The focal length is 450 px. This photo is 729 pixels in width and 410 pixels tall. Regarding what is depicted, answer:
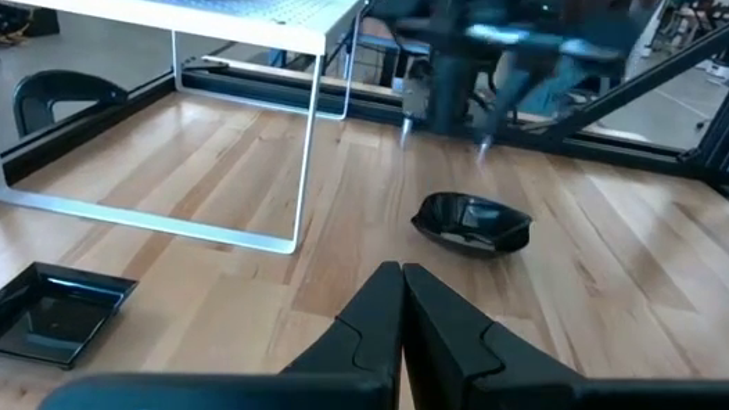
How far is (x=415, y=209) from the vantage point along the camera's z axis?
0.415 metres

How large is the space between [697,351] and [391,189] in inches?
10.73

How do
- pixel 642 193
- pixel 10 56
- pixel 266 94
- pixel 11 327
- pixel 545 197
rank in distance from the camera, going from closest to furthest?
1. pixel 11 327
2. pixel 545 197
3. pixel 642 193
4. pixel 266 94
5. pixel 10 56

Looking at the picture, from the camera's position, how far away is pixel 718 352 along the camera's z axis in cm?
30.4

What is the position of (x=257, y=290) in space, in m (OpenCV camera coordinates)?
(-0.069, 0.055, 0.289)

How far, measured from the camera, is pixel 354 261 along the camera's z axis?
0.332 metres

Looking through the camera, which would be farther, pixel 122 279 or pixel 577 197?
pixel 577 197

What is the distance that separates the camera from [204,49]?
2.219ft

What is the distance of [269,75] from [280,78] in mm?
16

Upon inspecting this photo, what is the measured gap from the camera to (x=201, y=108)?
55.2 centimetres

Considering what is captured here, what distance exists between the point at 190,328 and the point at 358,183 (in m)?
0.231

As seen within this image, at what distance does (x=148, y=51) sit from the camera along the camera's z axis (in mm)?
3622

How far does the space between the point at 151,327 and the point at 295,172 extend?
225mm

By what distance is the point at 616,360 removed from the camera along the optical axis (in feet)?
0.925

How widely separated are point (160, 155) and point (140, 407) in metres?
0.436

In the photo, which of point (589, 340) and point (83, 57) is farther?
point (83, 57)

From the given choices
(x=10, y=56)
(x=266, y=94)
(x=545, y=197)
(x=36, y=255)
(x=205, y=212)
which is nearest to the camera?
(x=36, y=255)

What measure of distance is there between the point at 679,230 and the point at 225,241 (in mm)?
451

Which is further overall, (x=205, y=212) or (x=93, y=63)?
(x=93, y=63)

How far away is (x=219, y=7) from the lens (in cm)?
27.4

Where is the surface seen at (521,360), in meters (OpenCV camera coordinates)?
(0.022, 0.021, 0.061)

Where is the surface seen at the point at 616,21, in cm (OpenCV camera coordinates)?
(16.8, -12.3, 29.8)

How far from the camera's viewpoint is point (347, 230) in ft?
1.204
